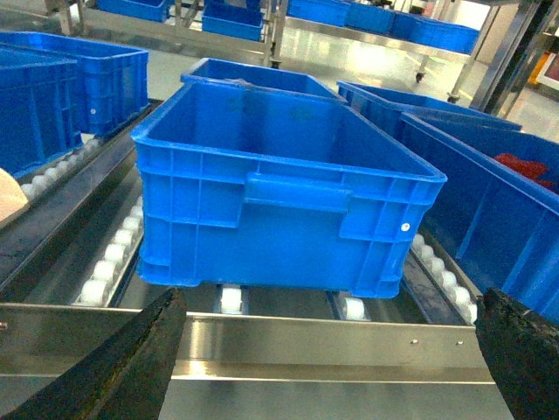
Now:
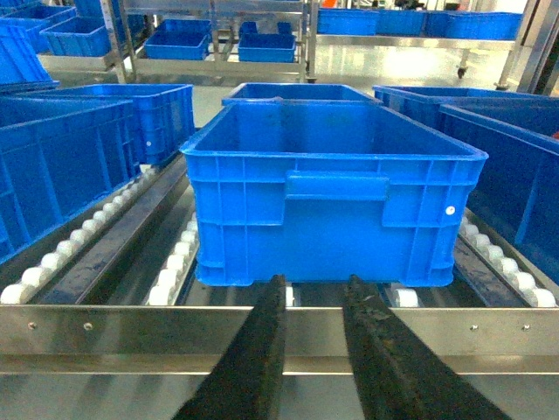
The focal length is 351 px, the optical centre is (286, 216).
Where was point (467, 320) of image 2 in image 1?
[409, 335]
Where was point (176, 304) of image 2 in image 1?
[112, 300]
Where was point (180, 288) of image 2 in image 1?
[118, 282]
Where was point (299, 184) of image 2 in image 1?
[259, 188]
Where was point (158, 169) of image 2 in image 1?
[102, 141]
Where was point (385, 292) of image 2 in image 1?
[333, 300]
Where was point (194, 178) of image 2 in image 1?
[144, 168]
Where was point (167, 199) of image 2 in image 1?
[110, 179]
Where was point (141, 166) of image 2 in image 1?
[83, 136]
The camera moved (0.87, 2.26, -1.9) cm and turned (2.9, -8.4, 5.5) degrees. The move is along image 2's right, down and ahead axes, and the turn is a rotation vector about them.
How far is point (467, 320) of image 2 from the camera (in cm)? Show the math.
Match in image 1: (409, 335)
Lens distortion: small
Corrected for the turn = (409, 335) rotated by (-2.9, 8.4, -5.5) degrees = (486, 348)
Parallax in y = 348 − 320 = 28 px
Pixels from centre = 348 − 216 = 132 px
Depth = (focal length × move down − pixels from centre × move ahead) ÷ parallax = (351 × 2.26 − 132 × (-1.9)) ÷ 28 = (793.26 − (-250.8)) ÷ 28 = 1044.06 ÷ 28 = 37.3 cm
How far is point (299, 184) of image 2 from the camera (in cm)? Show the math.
Match in image 1: (259, 188)
Lens distortion: small
Corrected for the turn = (259, 188) rotated by (-2.9, 8.4, -5.5) degrees = (309, 206)
Parallax in y = 206 − 184 = 22 px
Pixels from centre = 206 − 216 = -10 px
Depth = (focal length × move down − pixels from centre × move ahead) ÷ parallax = (351 × 2.26 − (-10) × (-1.9)) ÷ 22 = (793.26 − 19) ÷ 22 = 774.26 ÷ 22 = 35.2 cm
